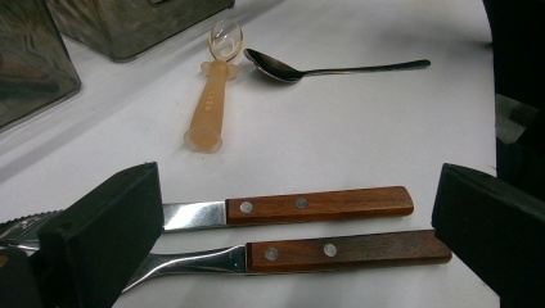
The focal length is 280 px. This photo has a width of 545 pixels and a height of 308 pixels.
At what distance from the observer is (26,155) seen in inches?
5.77

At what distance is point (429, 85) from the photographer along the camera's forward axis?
0.247 m

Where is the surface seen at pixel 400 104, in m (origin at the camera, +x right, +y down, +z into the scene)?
(0.102, -0.040, 0.223)

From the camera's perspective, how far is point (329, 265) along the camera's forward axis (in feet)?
0.402

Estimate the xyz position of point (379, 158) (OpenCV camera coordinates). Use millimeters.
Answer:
(70, 3, 181)

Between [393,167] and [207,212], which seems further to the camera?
[393,167]

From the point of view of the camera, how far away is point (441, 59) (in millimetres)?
280

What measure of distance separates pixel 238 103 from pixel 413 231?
0.438 ft

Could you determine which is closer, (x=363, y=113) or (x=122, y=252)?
(x=122, y=252)

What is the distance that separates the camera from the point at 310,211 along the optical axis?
137 millimetres

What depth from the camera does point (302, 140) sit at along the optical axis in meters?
0.182

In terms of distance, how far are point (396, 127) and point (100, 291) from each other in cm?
19.8

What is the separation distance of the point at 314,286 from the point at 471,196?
0.079 m

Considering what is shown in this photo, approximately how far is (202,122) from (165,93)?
0.177ft

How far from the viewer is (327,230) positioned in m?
0.142

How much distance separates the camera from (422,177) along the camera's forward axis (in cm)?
17.5

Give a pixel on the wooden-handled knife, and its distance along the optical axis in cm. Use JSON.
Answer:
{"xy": [289, 207], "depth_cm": 13.7}

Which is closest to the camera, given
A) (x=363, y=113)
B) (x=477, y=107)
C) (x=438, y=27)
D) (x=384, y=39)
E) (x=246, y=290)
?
(x=246, y=290)
